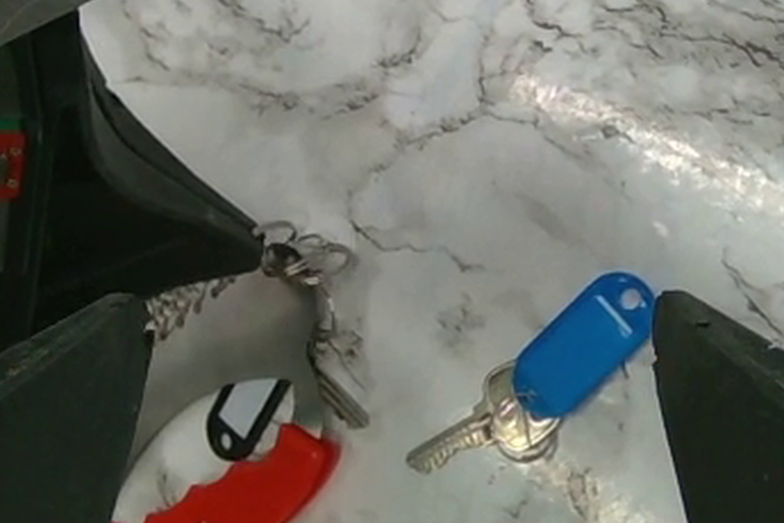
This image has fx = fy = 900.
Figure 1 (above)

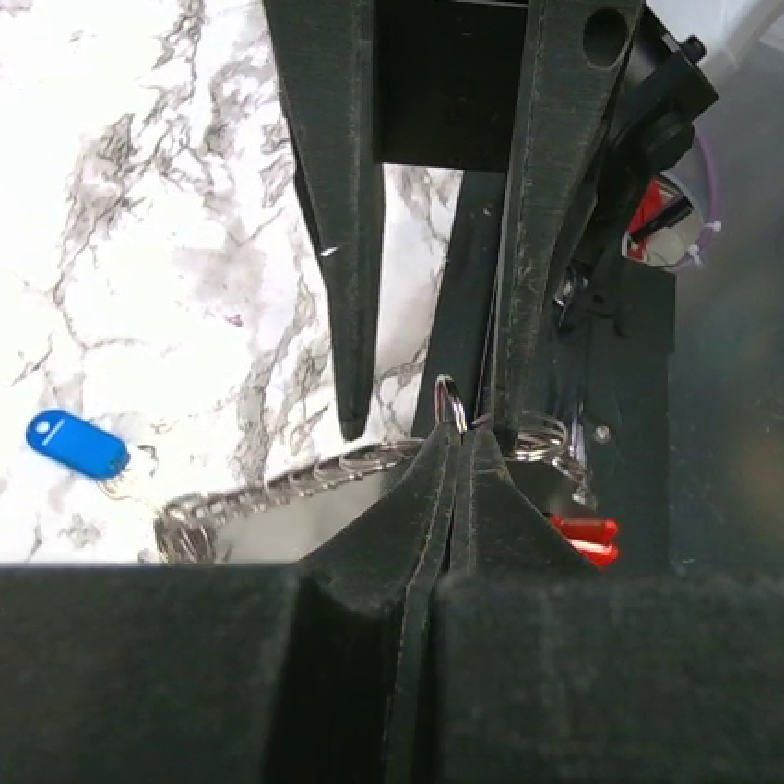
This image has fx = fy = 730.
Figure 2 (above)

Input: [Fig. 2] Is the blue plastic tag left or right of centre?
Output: left
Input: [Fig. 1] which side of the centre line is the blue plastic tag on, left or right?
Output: right
